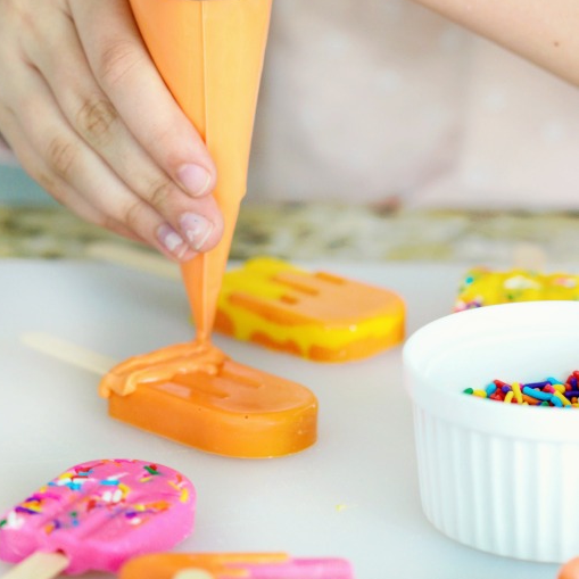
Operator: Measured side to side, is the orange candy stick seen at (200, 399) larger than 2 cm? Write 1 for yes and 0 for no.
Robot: 1
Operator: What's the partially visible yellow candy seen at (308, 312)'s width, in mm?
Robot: 35 mm
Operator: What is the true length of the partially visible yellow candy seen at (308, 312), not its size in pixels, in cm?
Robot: 7.6 cm
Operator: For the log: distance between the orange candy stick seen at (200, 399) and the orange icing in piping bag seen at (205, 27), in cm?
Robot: 13.4 cm
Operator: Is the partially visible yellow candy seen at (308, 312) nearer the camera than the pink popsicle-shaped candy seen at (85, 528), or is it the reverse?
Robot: the pink popsicle-shaped candy
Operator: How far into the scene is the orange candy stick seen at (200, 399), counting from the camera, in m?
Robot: 0.711 m
